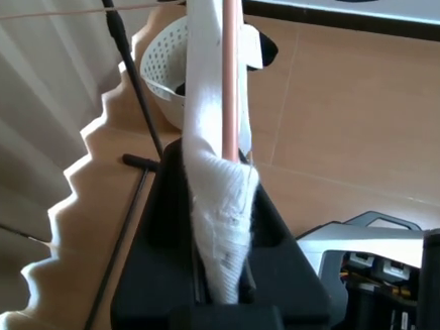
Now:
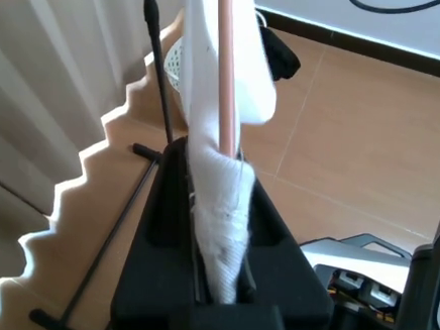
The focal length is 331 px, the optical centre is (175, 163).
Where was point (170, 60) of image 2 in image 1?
[145, 65]
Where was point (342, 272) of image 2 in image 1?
[352, 254]
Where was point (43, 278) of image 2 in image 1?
[51, 306]
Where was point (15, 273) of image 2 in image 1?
[20, 307]
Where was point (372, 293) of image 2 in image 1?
[385, 269]
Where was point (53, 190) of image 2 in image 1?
[47, 215]
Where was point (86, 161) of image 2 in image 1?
[72, 179]
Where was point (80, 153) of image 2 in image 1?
[64, 172]
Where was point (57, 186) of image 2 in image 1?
[49, 210]
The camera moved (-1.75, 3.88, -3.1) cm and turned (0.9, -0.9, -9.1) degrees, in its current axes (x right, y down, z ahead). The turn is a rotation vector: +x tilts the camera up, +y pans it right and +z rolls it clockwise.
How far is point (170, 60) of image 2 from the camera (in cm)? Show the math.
Match in image 1: (145, 65)
Lens distortion: small
Corrected for the turn = (145, 65) rotated by (-0.9, 0.9, 9.1) degrees = (166, 68)
Parallax in y = 68 - 60 = 8 px, too small to triangulate
Estimated depth ≈ 133.6 cm
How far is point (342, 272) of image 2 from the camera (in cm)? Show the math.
Match in image 1: (352, 254)
Lens distortion: small
Corrected for the turn = (352, 254) rotated by (-0.9, 0.9, 9.1) degrees = (342, 288)
Parallax in y = 288 - 272 = 16 px
Pixels from centre = 288 - 163 = 125 px
Depth = (focal length · move down - pixels from centre · move ahead) / parallax = (331 · 3.88 - 125 · (-3.1)) / 16 = (1284.28 - (-387.5)) / 16 = 1671.78 / 16 = 104.5 cm
